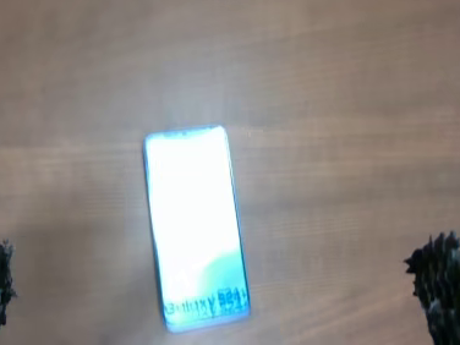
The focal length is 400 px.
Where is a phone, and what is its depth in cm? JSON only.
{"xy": [197, 246], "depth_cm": 34.9}
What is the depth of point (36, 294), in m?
0.320
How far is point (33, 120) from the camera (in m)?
0.349
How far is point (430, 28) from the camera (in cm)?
45.7
